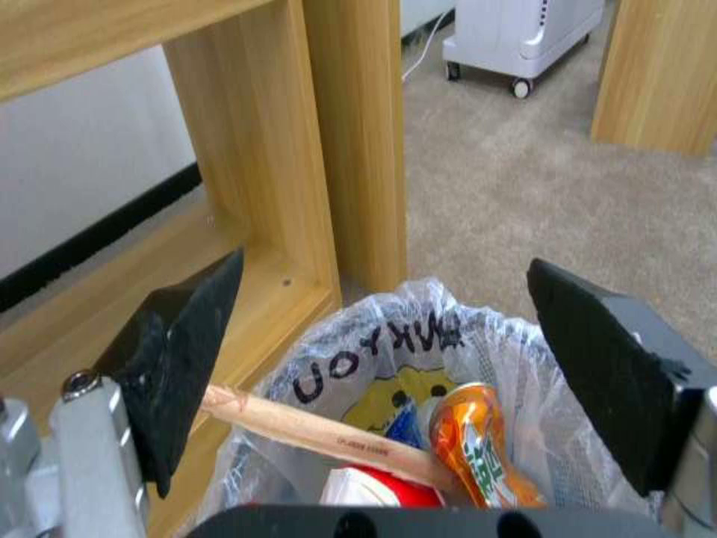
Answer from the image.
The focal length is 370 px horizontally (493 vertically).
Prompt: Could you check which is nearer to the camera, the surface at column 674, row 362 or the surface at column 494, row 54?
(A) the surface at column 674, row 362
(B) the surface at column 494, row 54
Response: A

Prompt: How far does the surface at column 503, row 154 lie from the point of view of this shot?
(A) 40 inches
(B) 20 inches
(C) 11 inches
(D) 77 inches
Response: A

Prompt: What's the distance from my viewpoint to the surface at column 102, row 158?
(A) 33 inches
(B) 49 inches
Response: A

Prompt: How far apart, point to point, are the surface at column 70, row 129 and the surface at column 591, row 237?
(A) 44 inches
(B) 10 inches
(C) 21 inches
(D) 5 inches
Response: A

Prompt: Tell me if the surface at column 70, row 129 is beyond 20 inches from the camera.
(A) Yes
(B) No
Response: A

